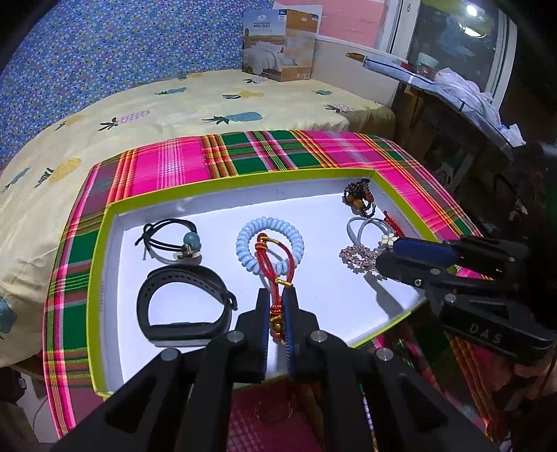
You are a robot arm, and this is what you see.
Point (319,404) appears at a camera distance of 10.2cm.
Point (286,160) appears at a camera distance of 26.8cm.
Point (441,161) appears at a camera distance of 95.4cm.
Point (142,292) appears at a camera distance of 12.0cm.
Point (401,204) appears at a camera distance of 19.9cm.
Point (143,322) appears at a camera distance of 10.5cm.
